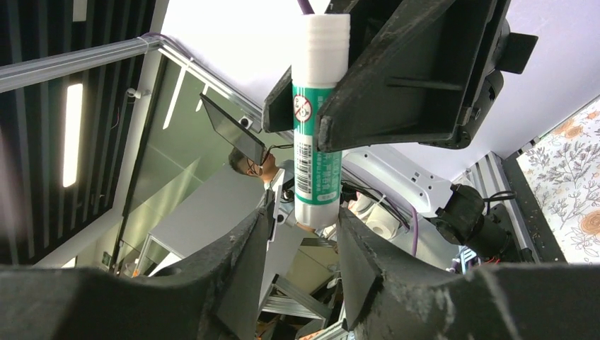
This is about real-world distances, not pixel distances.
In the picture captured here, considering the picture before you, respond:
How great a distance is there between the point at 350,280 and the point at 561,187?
0.584m

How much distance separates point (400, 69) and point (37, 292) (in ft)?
0.396

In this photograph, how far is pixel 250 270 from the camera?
0.322ft

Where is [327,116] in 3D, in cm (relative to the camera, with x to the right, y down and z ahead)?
(0.8, -1.8, 9.8)

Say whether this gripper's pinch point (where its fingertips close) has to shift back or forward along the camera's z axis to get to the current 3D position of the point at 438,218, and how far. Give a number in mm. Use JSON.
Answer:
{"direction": "forward", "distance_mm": 357}

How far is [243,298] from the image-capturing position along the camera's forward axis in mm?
87

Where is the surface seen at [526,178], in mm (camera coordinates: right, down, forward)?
(436, 9, 590)

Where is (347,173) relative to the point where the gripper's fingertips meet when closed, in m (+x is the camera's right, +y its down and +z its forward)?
(0.132, -0.019, 0.764)

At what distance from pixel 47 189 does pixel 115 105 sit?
96.5cm

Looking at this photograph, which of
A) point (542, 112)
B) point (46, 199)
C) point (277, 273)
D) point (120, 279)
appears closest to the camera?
point (120, 279)

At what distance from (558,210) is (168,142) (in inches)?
135.93

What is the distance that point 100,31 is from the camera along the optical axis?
2136mm

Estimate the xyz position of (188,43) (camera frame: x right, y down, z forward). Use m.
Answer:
(-0.326, -0.370, 0.867)

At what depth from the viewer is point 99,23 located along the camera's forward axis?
2.089 metres

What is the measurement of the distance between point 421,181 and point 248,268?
484 mm

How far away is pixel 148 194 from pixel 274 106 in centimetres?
431.0

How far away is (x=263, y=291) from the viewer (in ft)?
7.509

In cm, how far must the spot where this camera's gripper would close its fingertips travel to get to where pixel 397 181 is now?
43.2

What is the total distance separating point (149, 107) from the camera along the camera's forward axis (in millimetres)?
3021

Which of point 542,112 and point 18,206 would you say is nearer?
point 542,112

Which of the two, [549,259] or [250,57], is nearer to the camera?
[549,259]

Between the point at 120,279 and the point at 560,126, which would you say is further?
the point at 560,126

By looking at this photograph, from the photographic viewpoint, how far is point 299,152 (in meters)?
0.115

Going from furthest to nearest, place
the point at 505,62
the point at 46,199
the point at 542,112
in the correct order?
the point at 46,199 > the point at 542,112 > the point at 505,62

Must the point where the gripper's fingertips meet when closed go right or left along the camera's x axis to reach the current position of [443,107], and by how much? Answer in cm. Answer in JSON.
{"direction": "right", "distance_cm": 6.5}

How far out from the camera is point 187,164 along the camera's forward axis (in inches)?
135.36

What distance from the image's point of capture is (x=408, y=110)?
0.434 feet
